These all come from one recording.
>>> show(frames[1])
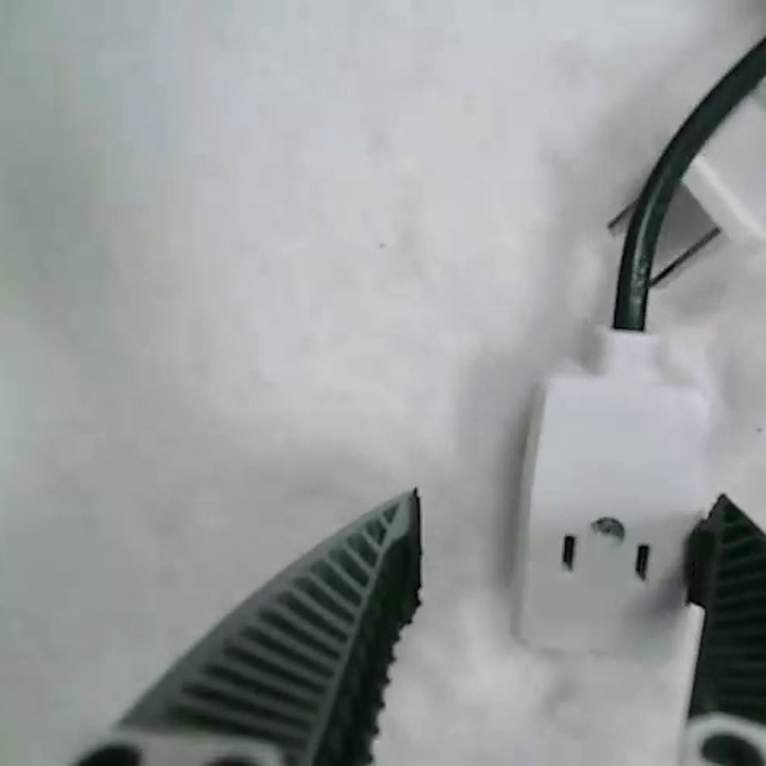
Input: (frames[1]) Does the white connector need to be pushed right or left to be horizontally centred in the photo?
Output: left
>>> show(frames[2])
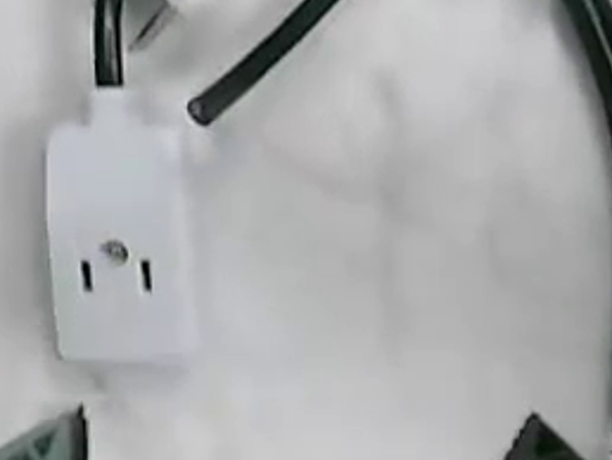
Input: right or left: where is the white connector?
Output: left
